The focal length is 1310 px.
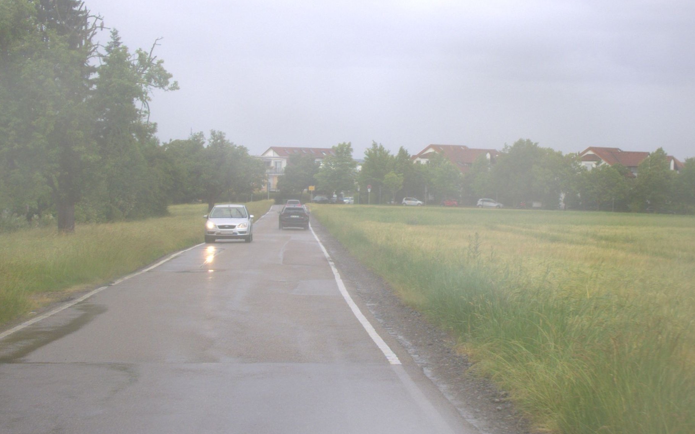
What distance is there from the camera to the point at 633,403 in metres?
7.68

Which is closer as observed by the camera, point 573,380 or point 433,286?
point 573,380

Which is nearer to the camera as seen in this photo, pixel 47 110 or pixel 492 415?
pixel 492 415

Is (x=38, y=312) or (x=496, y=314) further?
(x=38, y=312)

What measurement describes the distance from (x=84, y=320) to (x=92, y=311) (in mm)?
1125

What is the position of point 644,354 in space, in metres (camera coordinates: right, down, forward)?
(1.95, 0.90, 8.61)

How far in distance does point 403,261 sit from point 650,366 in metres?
18.4

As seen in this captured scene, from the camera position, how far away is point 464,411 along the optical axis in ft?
33.5

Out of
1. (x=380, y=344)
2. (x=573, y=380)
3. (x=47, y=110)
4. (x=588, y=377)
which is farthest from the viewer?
(x=47, y=110)

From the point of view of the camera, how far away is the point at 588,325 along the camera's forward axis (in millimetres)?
10731

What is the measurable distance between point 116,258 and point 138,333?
1213cm

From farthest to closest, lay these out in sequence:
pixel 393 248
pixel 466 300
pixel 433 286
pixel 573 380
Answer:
pixel 393 248
pixel 433 286
pixel 466 300
pixel 573 380

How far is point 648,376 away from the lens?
8.39 m

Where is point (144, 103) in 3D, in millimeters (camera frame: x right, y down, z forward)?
(-6899, -3859, 44712)

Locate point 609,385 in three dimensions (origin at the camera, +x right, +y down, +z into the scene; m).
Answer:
(1.66, 1.06, 8.31)

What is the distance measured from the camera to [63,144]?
1780 inches

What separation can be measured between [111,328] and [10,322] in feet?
4.71

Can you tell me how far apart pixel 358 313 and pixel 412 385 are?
687cm

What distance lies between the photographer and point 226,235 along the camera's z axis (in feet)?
167

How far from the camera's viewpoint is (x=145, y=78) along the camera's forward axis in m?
44.8

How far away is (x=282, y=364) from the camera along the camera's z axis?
1268cm

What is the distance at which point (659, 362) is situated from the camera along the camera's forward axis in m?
8.26

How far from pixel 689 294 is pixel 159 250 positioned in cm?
2036
